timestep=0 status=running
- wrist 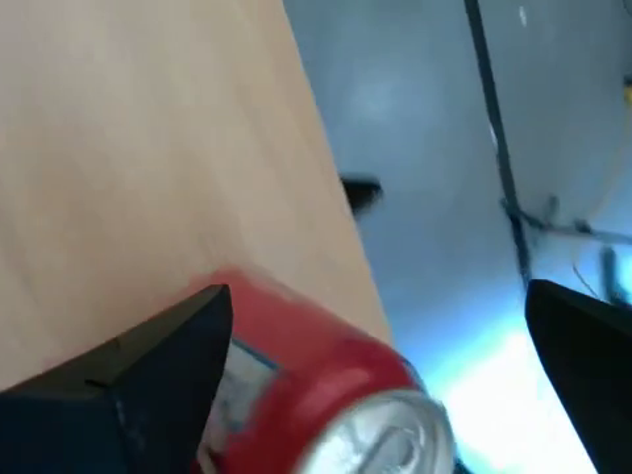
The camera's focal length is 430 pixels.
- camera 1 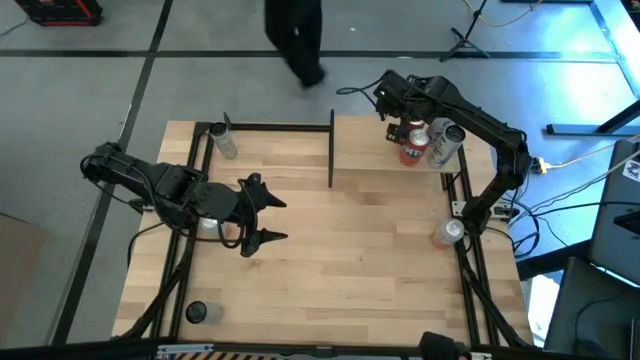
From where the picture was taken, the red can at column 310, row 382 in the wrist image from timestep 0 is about 12 cm away.
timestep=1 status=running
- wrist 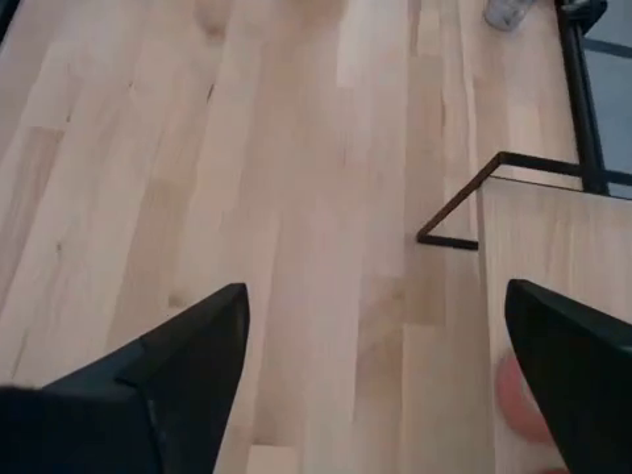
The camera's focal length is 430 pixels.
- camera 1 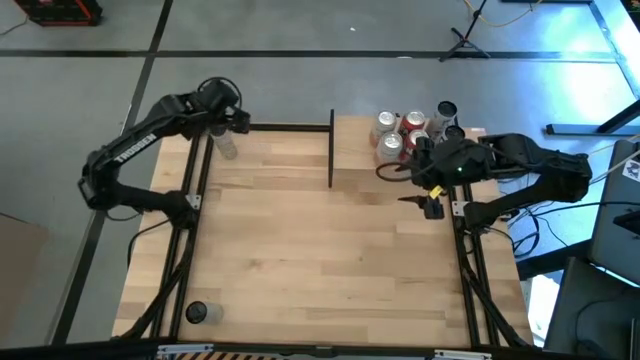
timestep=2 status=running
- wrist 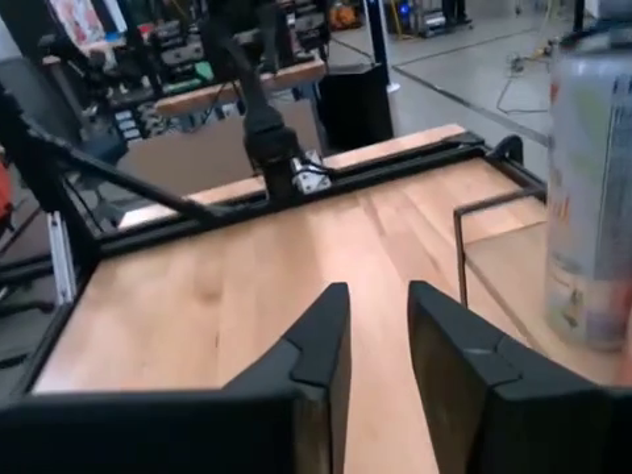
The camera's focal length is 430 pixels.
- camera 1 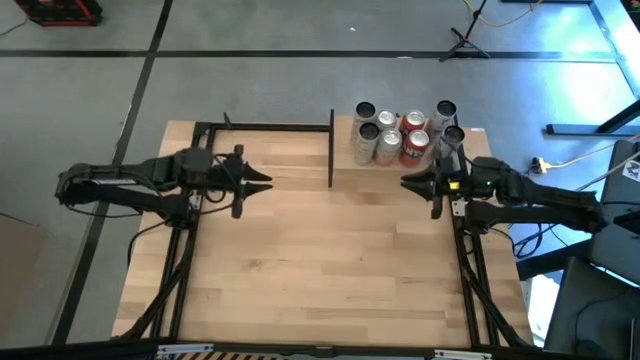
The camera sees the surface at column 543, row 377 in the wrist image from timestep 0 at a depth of 217 cm.
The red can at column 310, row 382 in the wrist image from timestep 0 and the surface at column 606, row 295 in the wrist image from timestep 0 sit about 279 cm from each other.
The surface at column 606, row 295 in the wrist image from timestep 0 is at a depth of 234 cm.
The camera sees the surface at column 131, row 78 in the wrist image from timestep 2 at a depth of 214 cm.
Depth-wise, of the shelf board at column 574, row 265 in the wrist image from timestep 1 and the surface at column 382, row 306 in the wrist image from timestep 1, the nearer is the shelf board at column 574, row 265 in the wrist image from timestep 1.
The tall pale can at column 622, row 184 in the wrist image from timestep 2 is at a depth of 17 cm.
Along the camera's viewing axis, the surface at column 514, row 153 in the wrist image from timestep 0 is 176 cm out.
